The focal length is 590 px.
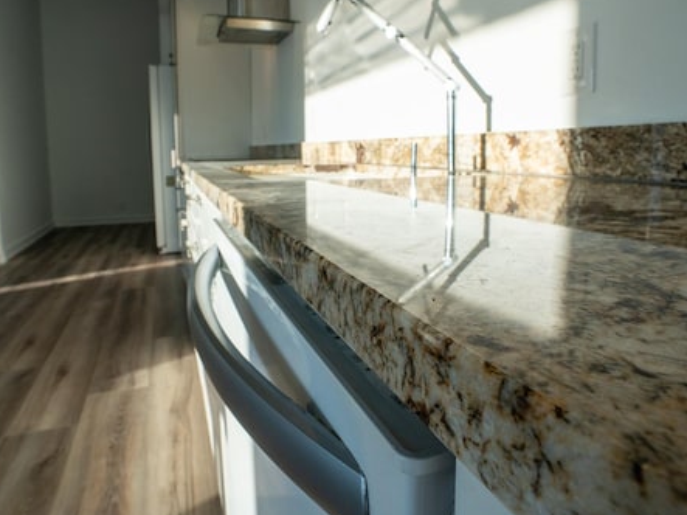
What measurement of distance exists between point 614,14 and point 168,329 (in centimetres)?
246

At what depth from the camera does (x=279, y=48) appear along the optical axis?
387 centimetres

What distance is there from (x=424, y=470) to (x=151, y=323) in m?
2.97

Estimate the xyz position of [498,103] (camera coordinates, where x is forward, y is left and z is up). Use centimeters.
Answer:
(148, -39, 39)

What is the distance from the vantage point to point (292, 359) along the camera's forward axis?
1.62 ft

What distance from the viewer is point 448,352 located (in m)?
0.22

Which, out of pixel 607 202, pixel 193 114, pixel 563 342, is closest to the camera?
pixel 563 342

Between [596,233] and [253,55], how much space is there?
447 centimetres

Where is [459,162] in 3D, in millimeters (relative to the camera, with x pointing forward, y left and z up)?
(1622, -321, 263)

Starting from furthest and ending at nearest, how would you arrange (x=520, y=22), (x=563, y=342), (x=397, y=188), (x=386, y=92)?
(x=386, y=92) > (x=520, y=22) > (x=397, y=188) > (x=563, y=342)

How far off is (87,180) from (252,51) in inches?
139

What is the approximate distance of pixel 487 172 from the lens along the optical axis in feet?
4.83

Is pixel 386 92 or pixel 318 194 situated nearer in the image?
pixel 318 194

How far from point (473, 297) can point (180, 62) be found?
183 inches

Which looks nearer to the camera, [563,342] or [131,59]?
[563,342]

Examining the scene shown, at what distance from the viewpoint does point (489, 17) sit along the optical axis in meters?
1.46

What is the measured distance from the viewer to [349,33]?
252 centimetres

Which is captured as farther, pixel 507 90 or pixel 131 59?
pixel 131 59

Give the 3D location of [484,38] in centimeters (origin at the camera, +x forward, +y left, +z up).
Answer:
(149, -36, 56)

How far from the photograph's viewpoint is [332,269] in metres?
0.36

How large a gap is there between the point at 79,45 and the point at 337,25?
5338mm

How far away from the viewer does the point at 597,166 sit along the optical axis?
1150 mm

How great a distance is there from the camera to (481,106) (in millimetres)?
1550
